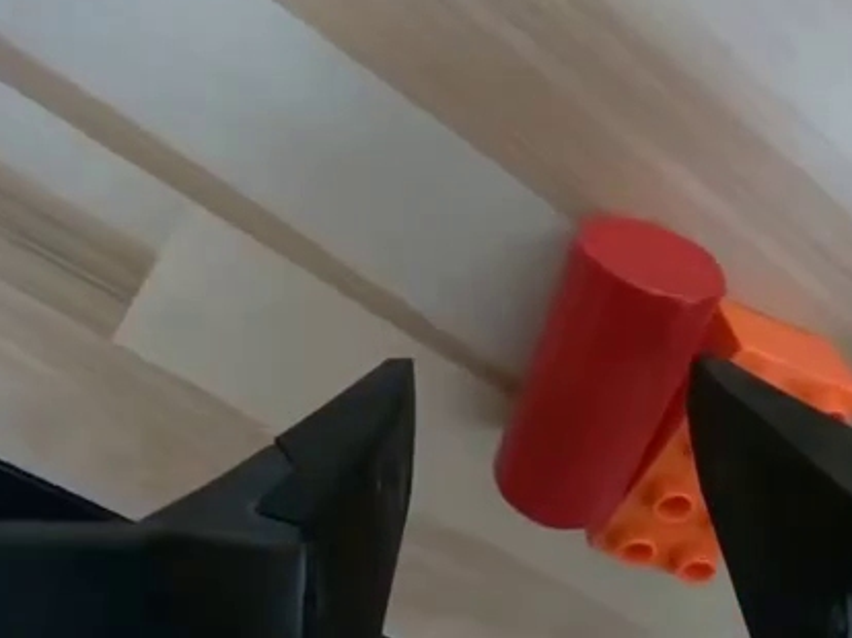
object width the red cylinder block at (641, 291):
28 millimetres.
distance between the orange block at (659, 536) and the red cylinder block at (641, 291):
66 millimetres.
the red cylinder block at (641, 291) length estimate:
66 millimetres.
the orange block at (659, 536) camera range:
148 millimetres.
